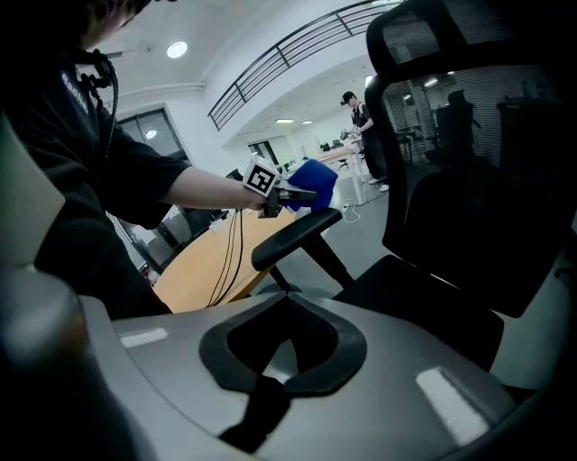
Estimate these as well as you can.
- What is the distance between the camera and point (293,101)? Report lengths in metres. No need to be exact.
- 2.83 m
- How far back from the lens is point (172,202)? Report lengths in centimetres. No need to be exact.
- 25 cm
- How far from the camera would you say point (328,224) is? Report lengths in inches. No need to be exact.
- 12 in
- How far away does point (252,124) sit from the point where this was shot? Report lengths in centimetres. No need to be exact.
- 345 cm
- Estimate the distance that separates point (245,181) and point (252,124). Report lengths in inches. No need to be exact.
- 171 in
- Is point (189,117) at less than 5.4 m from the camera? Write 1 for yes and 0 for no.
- 1
